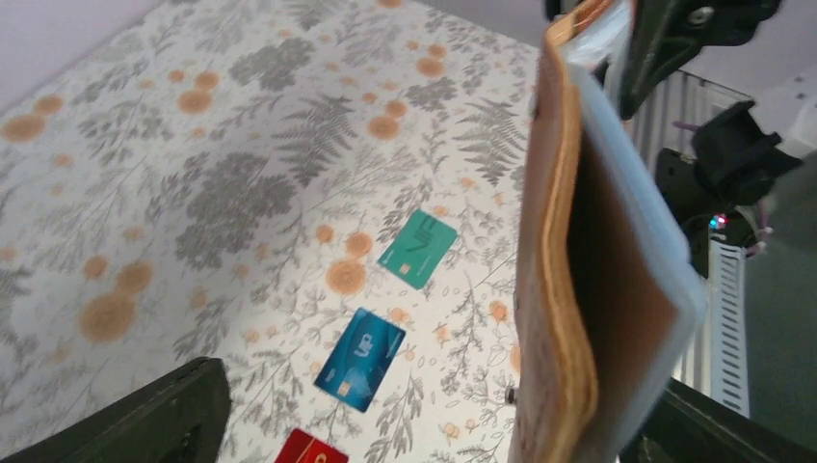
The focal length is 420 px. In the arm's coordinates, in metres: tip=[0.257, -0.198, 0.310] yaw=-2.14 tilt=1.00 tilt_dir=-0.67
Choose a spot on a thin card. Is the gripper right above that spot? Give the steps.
Thin card: at (350, 376)
Going straight down, the gripper lands at: (365, 458)
Offset right in the picture ≈ -0.017 m
Offset up in the picture ≈ 0.066 m
Picture right, in the arm's axes = (cos(yaw), sin(yaw)) = (cos(-2.14), sin(-2.14)) = (-0.539, -0.842)
Picture up, in the arm's axes = (-sin(yaw), cos(yaw)) = (0.842, -0.539)
Move = offset right × picture right + offset up × picture up = -0.017 × (-0.539, -0.842) + 0.066 × (0.842, -0.539) = (0.065, -0.021) m
New position = tip + move = (0.257, -0.198) + (0.065, -0.021) = (0.322, -0.219) m
Length of the move = √(0.065² + (-0.021)²) = 0.068 m
Lined up (within 0.02 m)? 0.068 ≥ 0.02, so no
